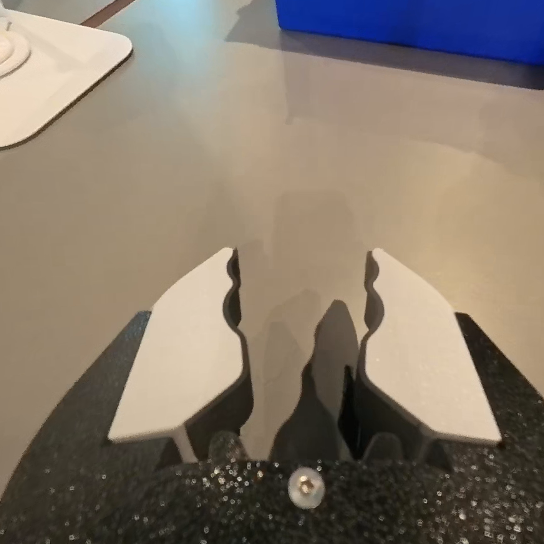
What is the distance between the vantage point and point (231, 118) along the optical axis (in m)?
0.253

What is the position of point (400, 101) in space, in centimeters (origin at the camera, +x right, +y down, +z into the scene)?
(10.9, -14.3, 24.9)

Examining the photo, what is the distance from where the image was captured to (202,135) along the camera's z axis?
245 millimetres

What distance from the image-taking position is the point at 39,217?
0.712 ft

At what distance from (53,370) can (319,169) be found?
0.195 meters

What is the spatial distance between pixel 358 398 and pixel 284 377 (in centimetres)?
8.5

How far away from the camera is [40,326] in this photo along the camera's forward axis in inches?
7.05

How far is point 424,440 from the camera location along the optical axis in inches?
2.33

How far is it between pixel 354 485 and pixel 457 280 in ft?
0.512

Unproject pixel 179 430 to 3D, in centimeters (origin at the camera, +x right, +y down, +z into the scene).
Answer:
(-1.8, 3.2, 6.4)

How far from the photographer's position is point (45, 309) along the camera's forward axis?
18.4 cm

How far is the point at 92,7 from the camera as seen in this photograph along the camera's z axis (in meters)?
0.358

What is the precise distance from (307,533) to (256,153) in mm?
226

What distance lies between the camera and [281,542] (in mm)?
44

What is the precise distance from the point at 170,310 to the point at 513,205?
22.1 centimetres

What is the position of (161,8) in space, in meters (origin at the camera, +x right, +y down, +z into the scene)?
(-0.116, -0.283, 0.349)

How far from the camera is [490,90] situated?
0.248 m
